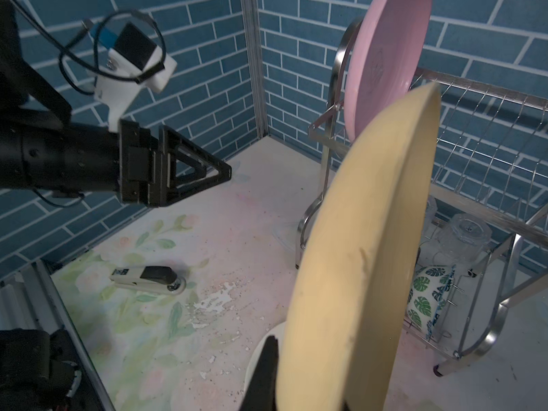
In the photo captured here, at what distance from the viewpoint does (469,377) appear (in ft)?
1.210

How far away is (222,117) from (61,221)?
492 millimetres

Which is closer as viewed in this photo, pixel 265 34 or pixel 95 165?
pixel 95 165

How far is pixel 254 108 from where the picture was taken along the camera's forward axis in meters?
0.861

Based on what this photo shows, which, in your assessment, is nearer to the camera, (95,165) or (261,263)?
(95,165)

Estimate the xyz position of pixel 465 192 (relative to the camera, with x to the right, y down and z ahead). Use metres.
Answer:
(0.458, -0.029, 0.521)

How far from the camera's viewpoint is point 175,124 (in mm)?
676

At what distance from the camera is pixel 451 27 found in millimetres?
401

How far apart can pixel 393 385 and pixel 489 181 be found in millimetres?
443

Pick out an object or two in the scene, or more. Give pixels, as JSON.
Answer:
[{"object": "yellow plate", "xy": [357, 266]}]

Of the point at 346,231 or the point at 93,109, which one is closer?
the point at 346,231

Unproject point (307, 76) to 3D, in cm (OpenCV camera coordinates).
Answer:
(10.0, -34.4, 67.1)

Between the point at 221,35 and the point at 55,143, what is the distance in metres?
0.620

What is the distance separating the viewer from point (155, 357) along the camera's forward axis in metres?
0.429

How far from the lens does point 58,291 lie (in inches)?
20.79

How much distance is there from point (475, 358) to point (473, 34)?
1.606 feet

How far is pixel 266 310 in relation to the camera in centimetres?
46.9

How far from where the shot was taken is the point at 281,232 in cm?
59.3
